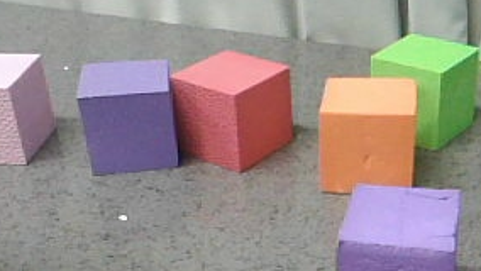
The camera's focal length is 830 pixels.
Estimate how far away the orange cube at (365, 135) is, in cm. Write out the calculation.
True size ~ 6.1 cm
Edge pixels: (320, 135), (415, 135)
Size in the image = 415 - 320 = 95 px
Depth = focal length * true size / size in the image = 830 * 6.1 / 95 = 53.3 cm
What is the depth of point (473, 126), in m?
0.651
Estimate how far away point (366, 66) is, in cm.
75.9
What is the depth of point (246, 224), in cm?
53.3
